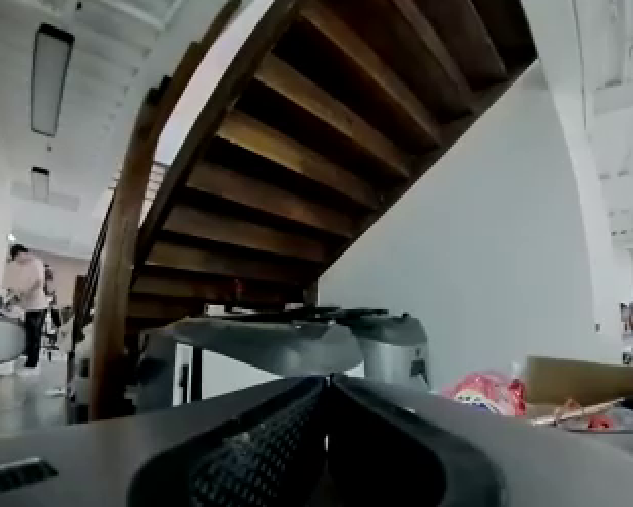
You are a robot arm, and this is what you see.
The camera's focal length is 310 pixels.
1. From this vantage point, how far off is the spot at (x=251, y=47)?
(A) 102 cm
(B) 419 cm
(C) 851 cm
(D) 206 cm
(A)
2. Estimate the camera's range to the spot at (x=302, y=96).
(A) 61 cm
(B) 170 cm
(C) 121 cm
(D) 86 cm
(C)
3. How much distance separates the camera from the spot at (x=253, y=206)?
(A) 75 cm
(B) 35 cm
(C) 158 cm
(C)
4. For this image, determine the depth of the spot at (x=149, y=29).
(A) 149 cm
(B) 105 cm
(A)
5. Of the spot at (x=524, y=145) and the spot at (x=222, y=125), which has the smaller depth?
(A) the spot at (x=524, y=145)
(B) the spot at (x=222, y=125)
(B)
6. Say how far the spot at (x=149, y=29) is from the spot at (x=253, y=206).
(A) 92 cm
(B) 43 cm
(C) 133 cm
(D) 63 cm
(C)
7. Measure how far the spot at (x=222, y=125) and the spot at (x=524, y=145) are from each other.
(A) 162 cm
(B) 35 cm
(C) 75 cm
(A)
